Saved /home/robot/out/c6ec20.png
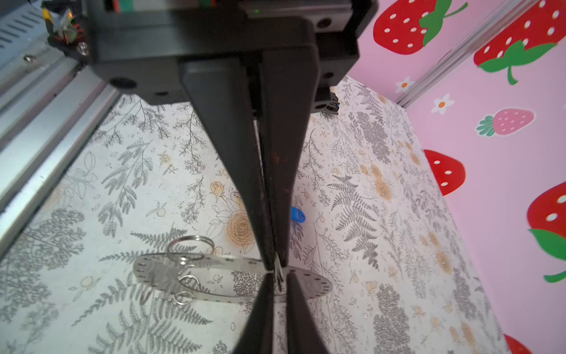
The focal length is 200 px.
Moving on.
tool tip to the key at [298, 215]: 18.8 centimetres
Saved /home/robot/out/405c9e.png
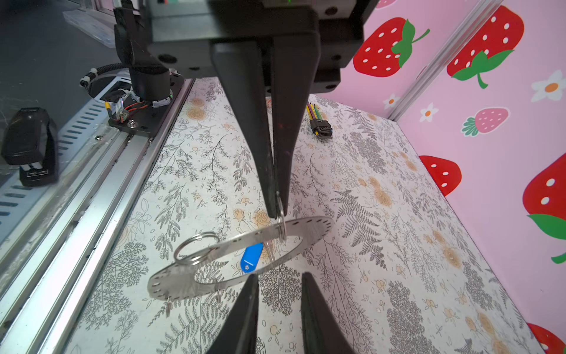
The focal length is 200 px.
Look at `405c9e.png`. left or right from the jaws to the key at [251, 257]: left
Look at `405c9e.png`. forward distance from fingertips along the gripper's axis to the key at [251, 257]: 13.7 centimetres
